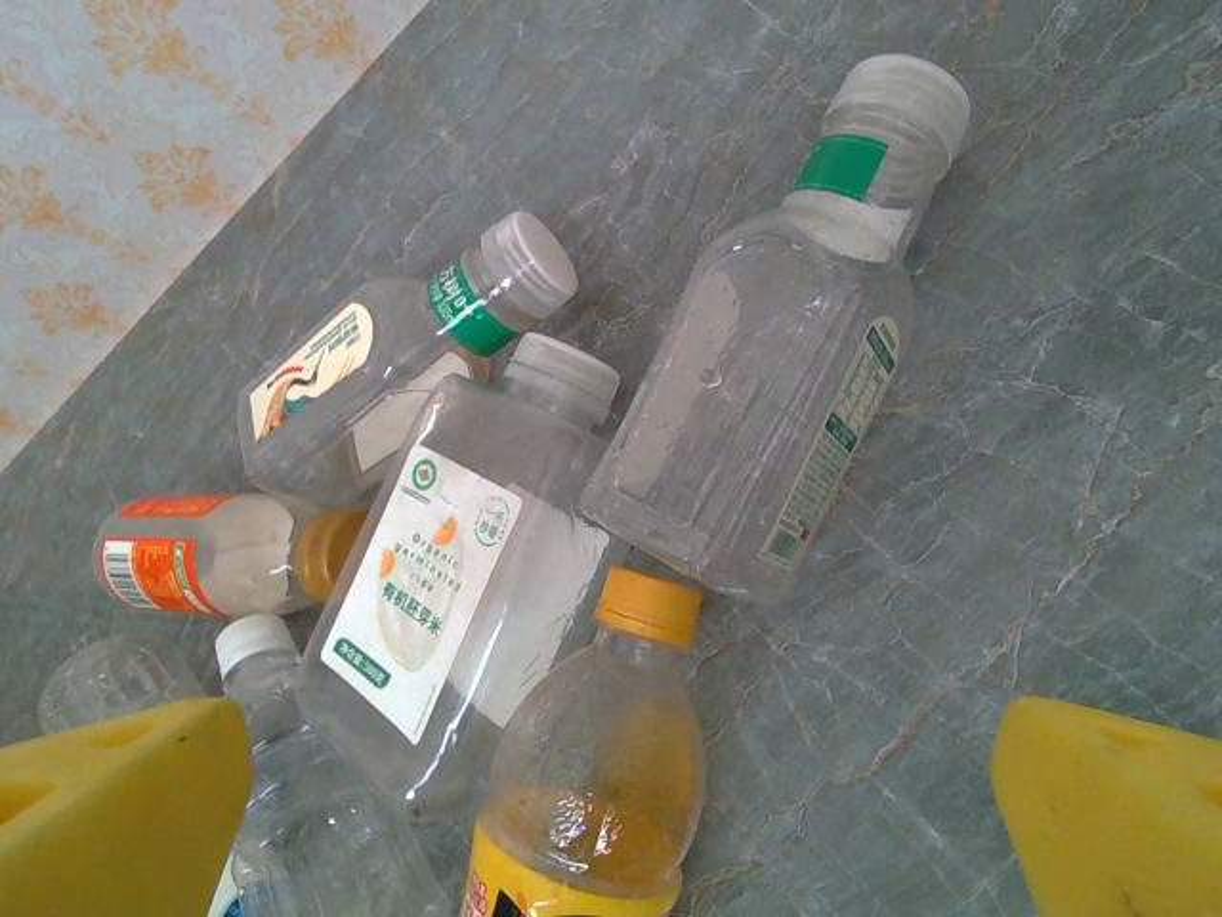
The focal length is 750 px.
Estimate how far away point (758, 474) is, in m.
0.196
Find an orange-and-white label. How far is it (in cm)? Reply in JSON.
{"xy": [191, 553], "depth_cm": 32.6}
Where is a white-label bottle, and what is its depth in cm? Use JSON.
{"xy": [459, 574], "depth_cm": 24.8}
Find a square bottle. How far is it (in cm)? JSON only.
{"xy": [785, 383], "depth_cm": 19.7}
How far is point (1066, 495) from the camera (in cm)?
20.5
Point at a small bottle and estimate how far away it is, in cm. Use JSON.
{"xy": [401, 344], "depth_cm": 29.3}
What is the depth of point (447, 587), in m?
0.250
